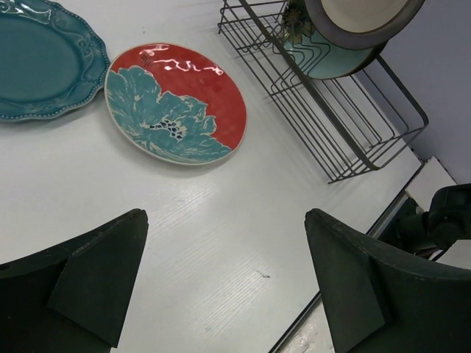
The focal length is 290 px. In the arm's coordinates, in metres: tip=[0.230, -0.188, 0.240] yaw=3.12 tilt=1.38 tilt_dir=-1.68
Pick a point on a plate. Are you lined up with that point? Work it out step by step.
Plate: pixel (174, 102)
Spot straight below the gripper: (152, 276)
Offset right in the picture ≈ -0.003 m
Offset up in the picture ≈ 0.250 m
Picture right, in the arm's axes = (cos(yaw), sin(yaw)) = (cos(3.12), sin(3.12)) = (-1.000, 0.022)
Picture up, in the arm's axes = (-sin(yaw), cos(yaw)) = (-0.022, -1.000)
Move = offset right × picture right + offset up × picture up = -0.003 × (-1.000, 0.022) + 0.250 × (-0.022, -1.000) = (-0.002, -0.250) m
Target = tip + move = (0.230, -0.188) + (-0.002, -0.250) = (0.228, -0.438) m
Distance to move = √((-0.002)² + (-0.250)²) = 0.250 m
Lined up (within 0.02 m)? 0.250 ≥ 0.02, so no
